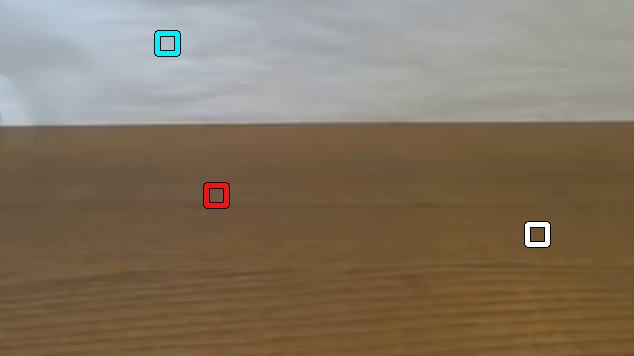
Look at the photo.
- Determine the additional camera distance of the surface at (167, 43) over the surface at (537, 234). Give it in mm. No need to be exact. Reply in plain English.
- Relative to the camera, the surface at (167, 43) is deeper than the surface at (537, 234) by 102 mm.
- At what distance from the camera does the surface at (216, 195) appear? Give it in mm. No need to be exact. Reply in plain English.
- The surface at (216, 195) lies at roughly 494 mm from the camera.
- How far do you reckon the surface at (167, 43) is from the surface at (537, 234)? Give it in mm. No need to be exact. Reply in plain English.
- Straight-line distance, the surface at (167, 43) to the surface at (537, 234): 382 mm.
